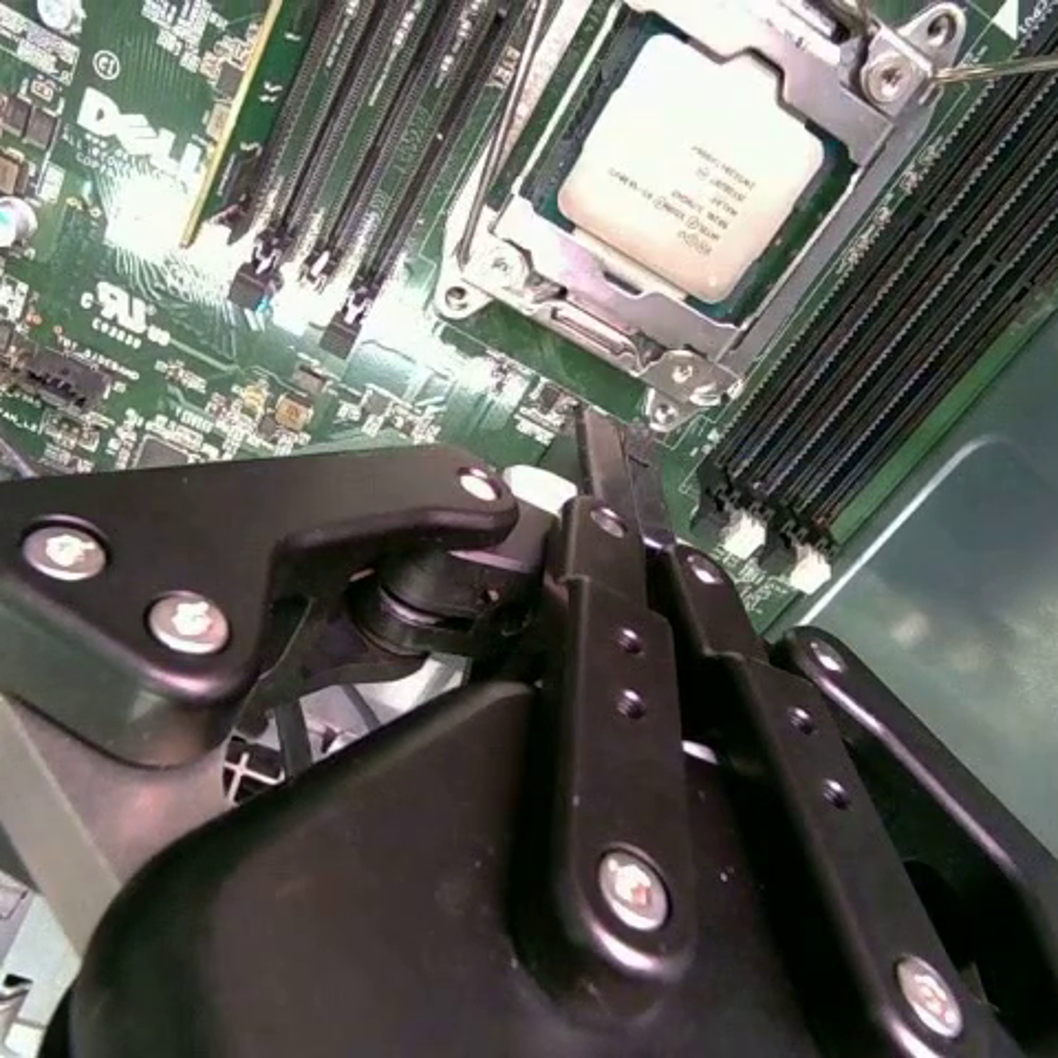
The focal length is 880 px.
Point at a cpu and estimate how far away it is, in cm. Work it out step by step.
Pixel: (699, 166)
Edges: (606, 107), (786, 219)
Apparent span = sqrt((786 - 606)**2 + (219 - 107)**2) = 212 px
Physical span ~ 4.3 cm
Depth = focal length * physical span / apparent span = 880 * 4.3 / 212 = 17.8 cm
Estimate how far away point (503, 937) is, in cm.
6.3
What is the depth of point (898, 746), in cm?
10.6
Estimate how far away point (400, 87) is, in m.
0.170
